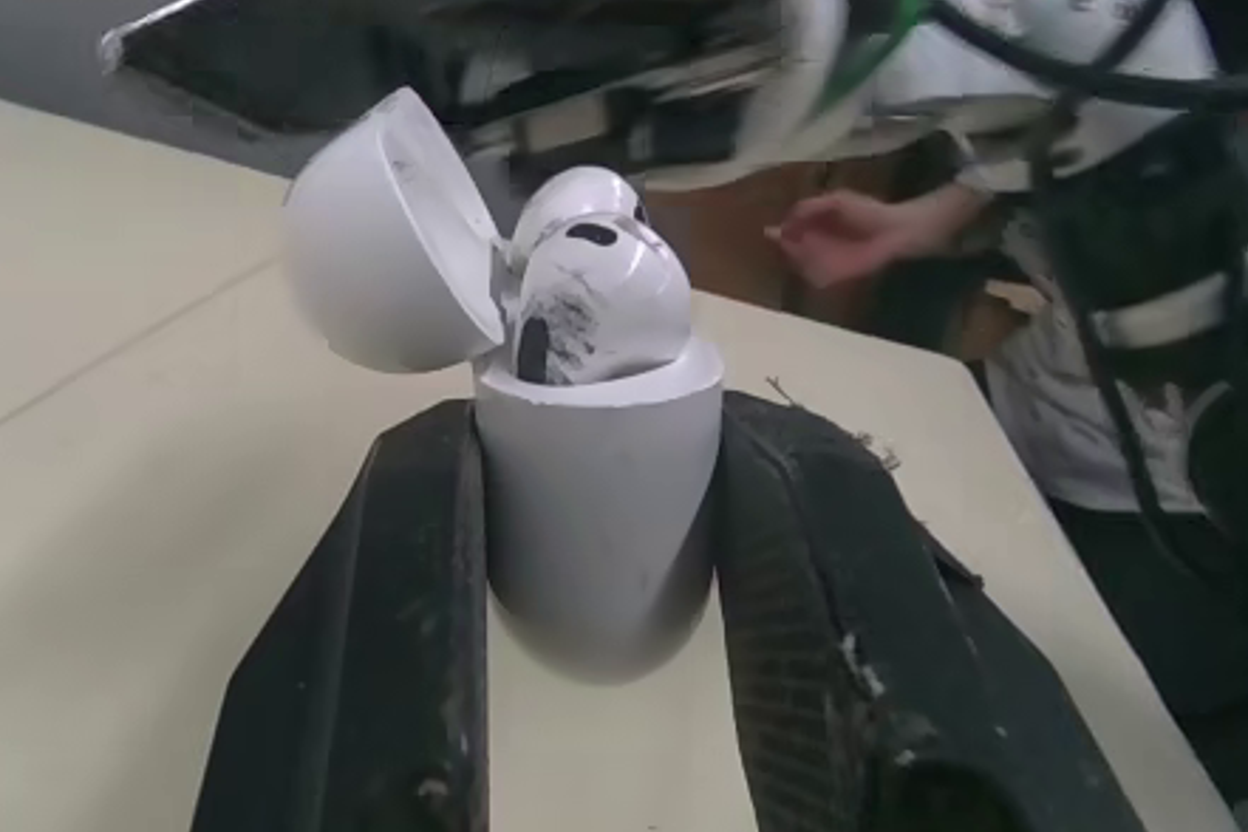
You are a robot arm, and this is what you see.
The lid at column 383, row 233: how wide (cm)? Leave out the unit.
1.8
